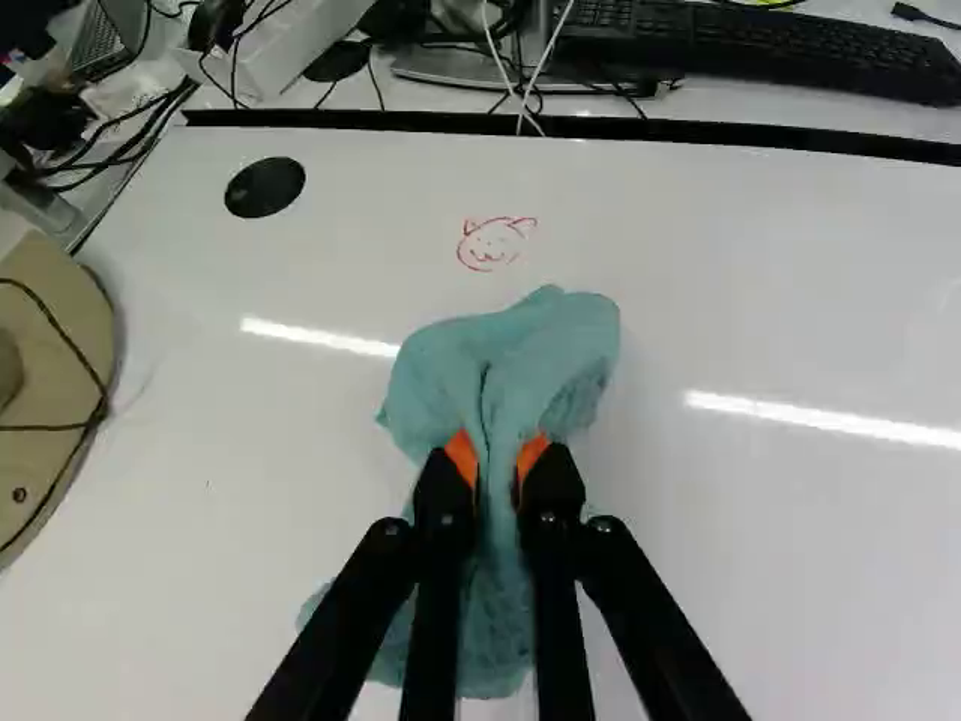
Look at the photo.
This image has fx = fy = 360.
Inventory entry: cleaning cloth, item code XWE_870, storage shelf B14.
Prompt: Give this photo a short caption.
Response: Robot gripper pinching a teal cloth

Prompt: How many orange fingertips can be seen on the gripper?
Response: Two orange fingertips

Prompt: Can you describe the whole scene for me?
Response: A black gripper with orange tips is over a glossy white table, holding a crumpled teal cloth. A small red animal face is drawn on the table beyond it. Behind the table are a black keyboard, a stand and a tangle of cables.

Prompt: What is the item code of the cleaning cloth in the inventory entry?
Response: The item code of the cleaning cloth is XWE_870.

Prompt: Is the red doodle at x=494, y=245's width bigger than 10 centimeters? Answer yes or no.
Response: no

